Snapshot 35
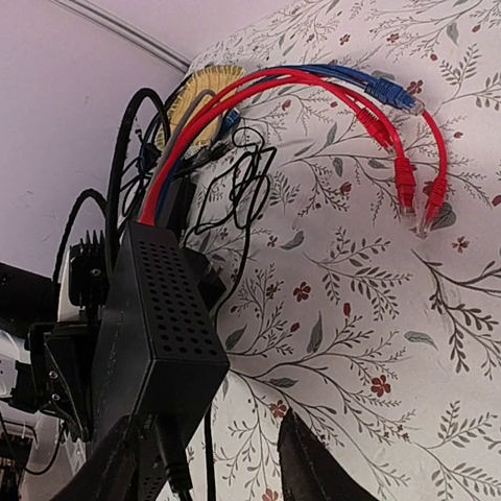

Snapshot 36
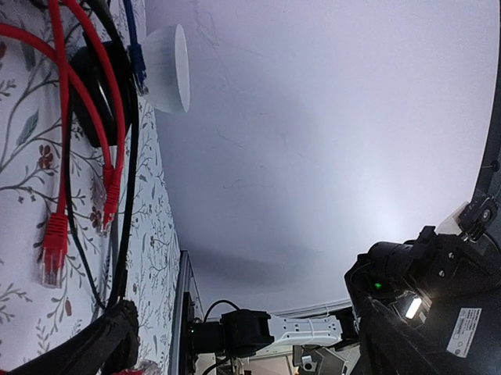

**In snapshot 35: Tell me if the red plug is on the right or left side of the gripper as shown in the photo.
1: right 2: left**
1

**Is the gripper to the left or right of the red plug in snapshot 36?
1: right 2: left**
1

